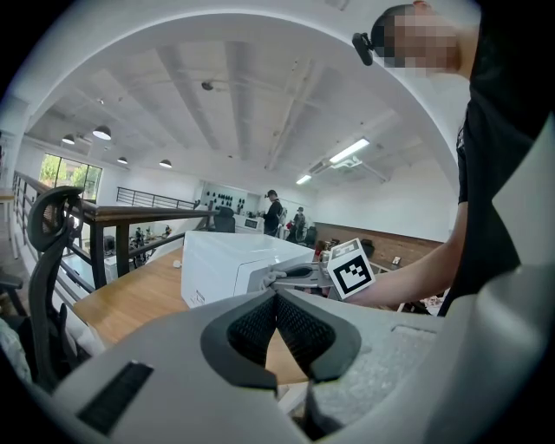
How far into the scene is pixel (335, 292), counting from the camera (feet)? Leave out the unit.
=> 0.7
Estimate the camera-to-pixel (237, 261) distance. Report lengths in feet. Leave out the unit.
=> 0.8
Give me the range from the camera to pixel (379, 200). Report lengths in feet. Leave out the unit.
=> 10.1
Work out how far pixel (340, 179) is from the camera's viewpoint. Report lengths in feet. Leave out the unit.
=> 14.6
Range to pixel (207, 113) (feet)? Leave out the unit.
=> 9.2
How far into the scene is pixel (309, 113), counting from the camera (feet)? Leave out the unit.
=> 7.7
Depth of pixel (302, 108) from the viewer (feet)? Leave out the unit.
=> 7.2
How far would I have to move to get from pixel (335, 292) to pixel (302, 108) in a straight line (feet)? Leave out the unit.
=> 10.6
